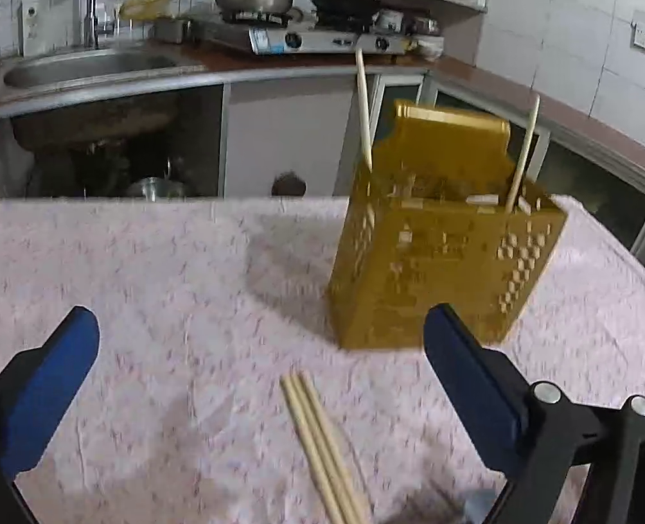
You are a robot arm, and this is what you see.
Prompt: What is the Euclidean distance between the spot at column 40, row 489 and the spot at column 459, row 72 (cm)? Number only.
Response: 174.3

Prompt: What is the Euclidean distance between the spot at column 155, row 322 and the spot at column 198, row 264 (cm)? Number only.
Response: 7.5

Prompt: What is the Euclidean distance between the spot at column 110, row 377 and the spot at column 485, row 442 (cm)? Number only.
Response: 23.4

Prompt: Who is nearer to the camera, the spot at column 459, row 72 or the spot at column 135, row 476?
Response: spot at column 135, row 476

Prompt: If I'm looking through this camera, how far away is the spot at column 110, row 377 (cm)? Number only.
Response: 23.0

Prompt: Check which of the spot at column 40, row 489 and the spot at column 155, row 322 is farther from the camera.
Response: spot at column 155, row 322

